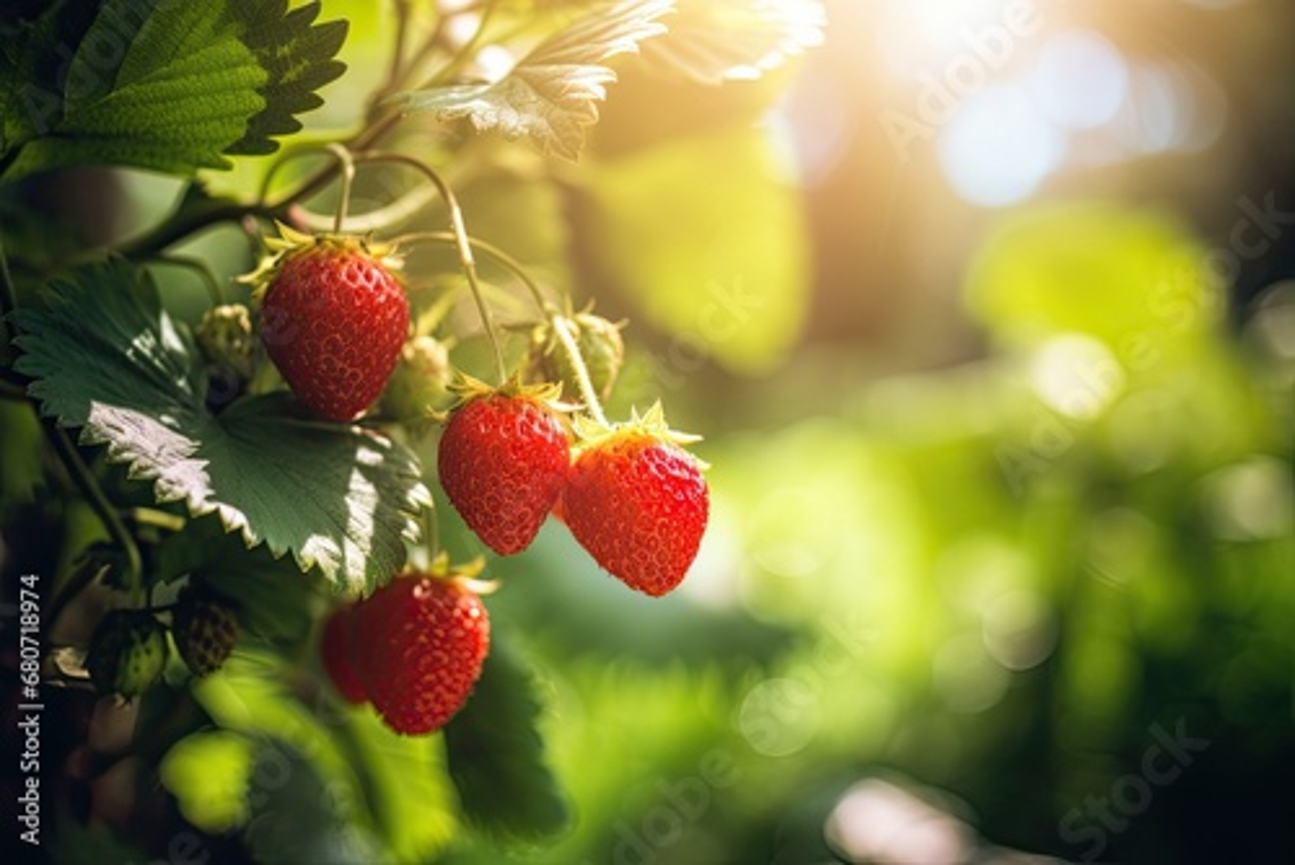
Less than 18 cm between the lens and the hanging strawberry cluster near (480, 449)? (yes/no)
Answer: No
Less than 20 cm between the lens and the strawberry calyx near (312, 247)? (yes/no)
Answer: No
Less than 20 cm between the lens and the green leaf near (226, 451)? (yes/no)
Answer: No
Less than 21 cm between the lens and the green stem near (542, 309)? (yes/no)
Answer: No
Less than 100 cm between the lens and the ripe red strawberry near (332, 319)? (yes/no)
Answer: Yes
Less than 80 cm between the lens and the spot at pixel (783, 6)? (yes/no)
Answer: Yes
